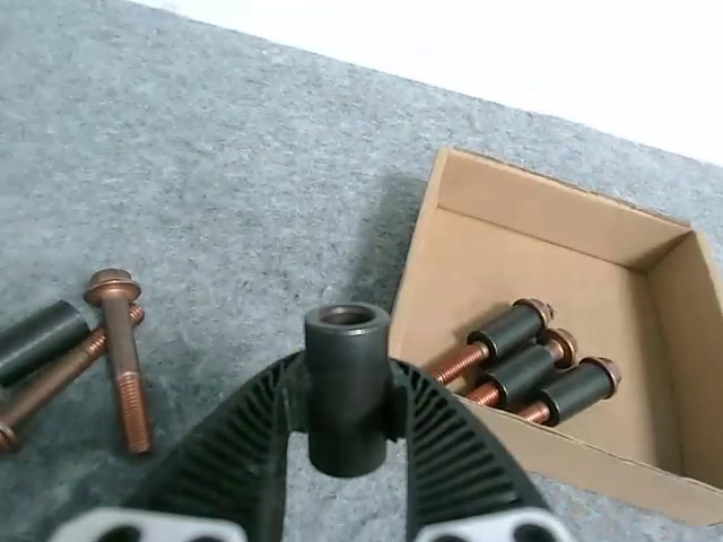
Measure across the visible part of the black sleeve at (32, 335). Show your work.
Physical size ≈ 1.9 cm
Edges: (23, 320), (48, 361)
Size in the image = √((48 - 23)² + (361 - 320)²) = 48 px
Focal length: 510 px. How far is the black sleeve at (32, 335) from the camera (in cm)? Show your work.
Distance = focal length · physical size / size in the image = 510 · 1.9 / 48 = 20.2 cm
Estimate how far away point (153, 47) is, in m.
0.363
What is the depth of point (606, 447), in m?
0.225
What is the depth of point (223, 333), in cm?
22.2
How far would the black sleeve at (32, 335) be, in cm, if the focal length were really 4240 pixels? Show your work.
Distance = focal length · physical size / size in the image = 4240 · 1.9 / 48 = 167.8 cm
